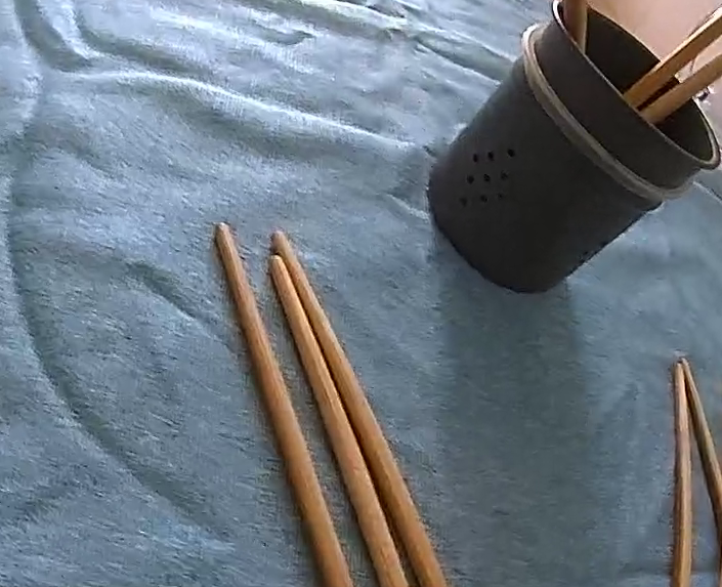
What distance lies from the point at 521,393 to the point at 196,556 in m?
0.14

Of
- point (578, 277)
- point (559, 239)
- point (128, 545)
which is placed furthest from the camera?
point (578, 277)

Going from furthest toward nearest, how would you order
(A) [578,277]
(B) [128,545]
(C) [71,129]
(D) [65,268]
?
(A) [578,277], (C) [71,129], (D) [65,268], (B) [128,545]

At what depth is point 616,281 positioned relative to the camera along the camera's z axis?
1.014 ft

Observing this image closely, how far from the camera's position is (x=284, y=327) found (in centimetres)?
20.4

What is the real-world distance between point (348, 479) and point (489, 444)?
6.0 centimetres

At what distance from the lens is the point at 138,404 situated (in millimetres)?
168

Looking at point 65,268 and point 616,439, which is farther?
point 616,439

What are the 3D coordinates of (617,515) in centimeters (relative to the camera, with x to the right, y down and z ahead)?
(10.5, 8.1, 22.6)

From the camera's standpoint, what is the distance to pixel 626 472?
0.24m

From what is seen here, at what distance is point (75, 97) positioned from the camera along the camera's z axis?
0.740 feet

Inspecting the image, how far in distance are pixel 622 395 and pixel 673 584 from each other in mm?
85

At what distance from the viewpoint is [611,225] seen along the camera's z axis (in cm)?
22.8

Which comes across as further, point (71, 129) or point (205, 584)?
point (71, 129)

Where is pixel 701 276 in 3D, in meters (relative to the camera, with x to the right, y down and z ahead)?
(0.218, -0.023, 0.364)

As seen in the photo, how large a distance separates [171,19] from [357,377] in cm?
19.9

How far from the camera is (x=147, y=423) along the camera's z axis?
0.546 feet

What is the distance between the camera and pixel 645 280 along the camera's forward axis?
324mm

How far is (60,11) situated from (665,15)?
95.2 cm

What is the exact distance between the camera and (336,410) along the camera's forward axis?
0.623 ft

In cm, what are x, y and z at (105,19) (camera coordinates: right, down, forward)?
(-11.1, -13.6, 26.2)

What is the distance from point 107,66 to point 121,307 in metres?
0.12
